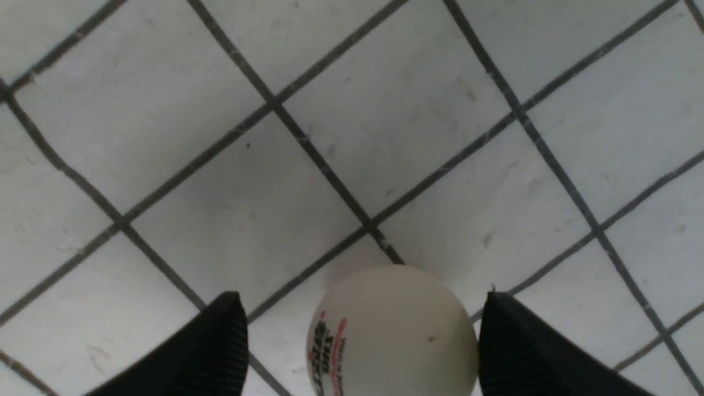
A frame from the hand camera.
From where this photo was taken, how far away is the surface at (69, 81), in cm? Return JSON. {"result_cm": 11.7}
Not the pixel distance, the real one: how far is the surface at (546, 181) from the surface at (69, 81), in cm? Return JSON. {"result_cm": 12.0}
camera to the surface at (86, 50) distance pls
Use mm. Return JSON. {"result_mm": 116}
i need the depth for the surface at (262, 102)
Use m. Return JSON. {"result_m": 0.121}
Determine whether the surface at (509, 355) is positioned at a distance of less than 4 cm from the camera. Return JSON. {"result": false}
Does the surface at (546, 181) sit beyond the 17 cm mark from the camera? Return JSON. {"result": false}
